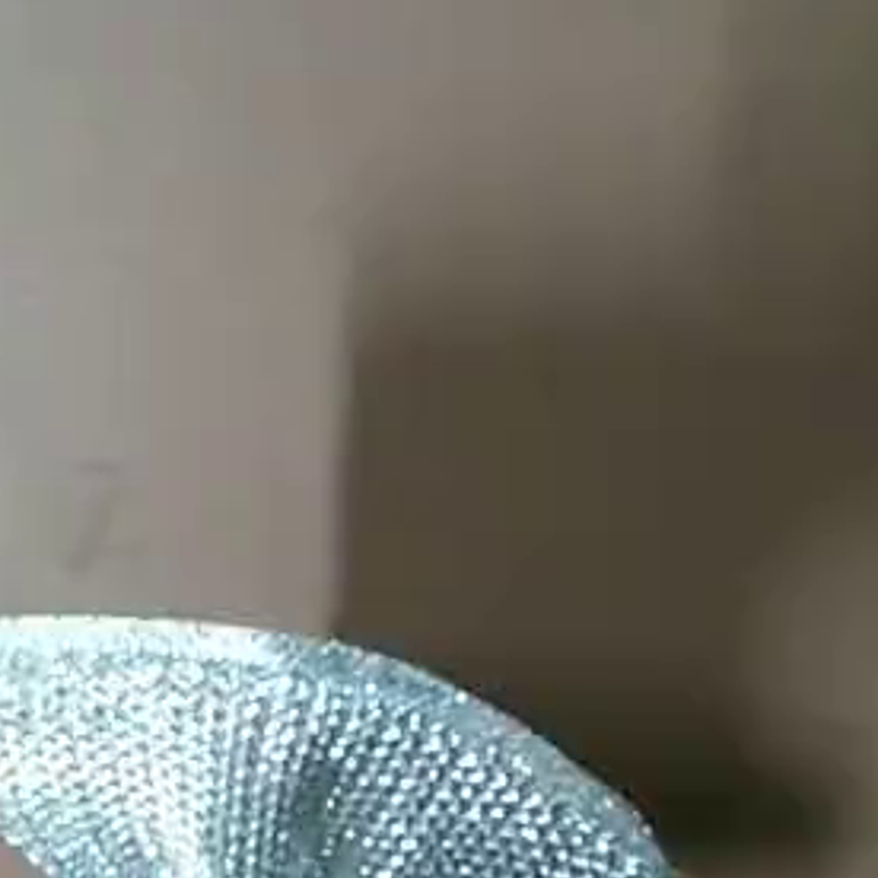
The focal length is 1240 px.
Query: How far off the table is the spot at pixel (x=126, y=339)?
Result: 0.0 inches
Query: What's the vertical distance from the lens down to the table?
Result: 6.4 inches
